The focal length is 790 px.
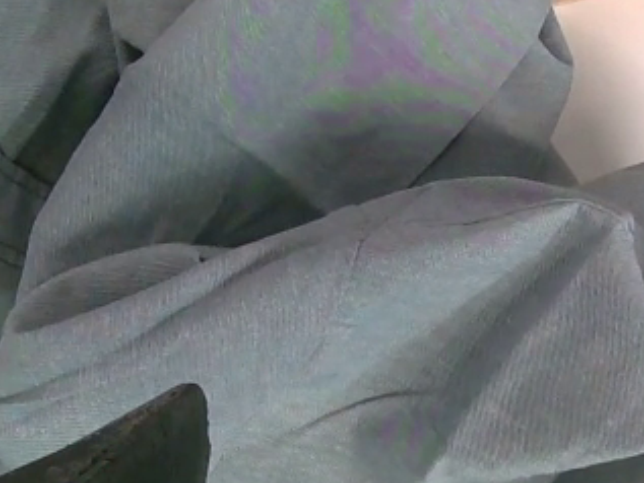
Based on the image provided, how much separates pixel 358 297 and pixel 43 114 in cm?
11.1

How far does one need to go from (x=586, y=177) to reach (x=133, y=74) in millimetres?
226

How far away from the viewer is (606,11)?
389 mm

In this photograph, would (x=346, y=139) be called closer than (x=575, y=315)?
No

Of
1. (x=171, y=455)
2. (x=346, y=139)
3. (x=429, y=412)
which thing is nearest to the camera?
(x=171, y=455)

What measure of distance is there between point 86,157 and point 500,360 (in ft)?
0.414

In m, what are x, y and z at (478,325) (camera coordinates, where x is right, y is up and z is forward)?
(0.045, -0.024, 0.224)

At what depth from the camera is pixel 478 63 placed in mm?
264

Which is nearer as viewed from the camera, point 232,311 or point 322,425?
point 232,311

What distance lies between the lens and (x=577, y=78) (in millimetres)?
377

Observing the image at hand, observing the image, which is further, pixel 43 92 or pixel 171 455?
pixel 43 92

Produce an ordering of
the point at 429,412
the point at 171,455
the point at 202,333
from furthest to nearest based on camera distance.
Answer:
1. the point at 429,412
2. the point at 202,333
3. the point at 171,455

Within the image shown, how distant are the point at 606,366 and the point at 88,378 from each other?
5.26 inches

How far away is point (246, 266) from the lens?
0.210m

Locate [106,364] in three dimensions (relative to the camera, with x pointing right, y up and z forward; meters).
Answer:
(-0.053, -0.031, 0.207)

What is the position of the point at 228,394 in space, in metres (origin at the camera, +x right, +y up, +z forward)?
(-0.025, -0.043, 0.222)

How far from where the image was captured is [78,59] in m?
0.252

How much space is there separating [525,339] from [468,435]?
0.031 m

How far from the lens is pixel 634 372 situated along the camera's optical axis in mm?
198

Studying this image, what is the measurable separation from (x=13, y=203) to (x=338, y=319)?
10.8 cm

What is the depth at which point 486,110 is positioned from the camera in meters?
0.270

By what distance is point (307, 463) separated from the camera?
244 millimetres

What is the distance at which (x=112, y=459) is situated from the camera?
0.112 metres
